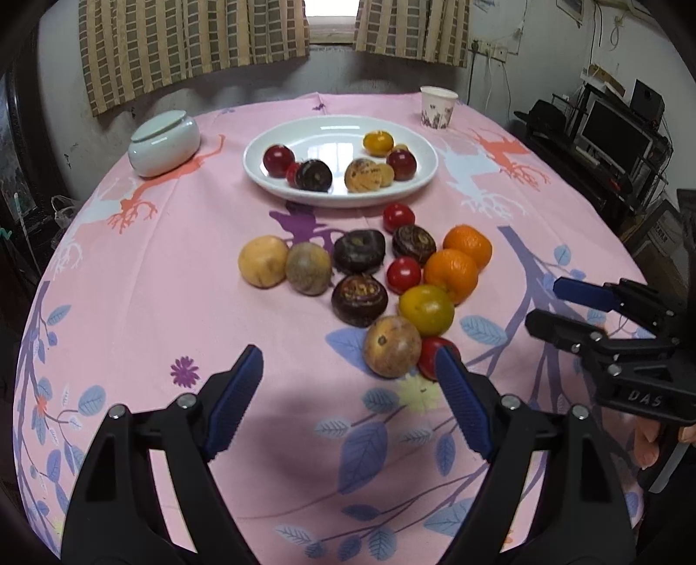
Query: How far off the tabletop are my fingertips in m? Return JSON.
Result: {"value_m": 0.058}
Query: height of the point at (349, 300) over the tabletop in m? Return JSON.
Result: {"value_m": 0.018}
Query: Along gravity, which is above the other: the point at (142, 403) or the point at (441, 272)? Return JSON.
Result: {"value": "point at (441, 272)"}
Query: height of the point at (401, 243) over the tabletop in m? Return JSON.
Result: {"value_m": 0.018}
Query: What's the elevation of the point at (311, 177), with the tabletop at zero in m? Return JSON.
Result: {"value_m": 0.029}
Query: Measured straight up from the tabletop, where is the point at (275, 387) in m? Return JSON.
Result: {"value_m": 0.000}
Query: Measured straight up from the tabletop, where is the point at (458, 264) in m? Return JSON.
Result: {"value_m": 0.036}
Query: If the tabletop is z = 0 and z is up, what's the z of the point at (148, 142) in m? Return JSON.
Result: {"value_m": 0.059}
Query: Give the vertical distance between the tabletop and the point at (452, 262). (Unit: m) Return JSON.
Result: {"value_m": 0.036}
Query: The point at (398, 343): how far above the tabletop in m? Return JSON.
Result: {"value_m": 0.030}
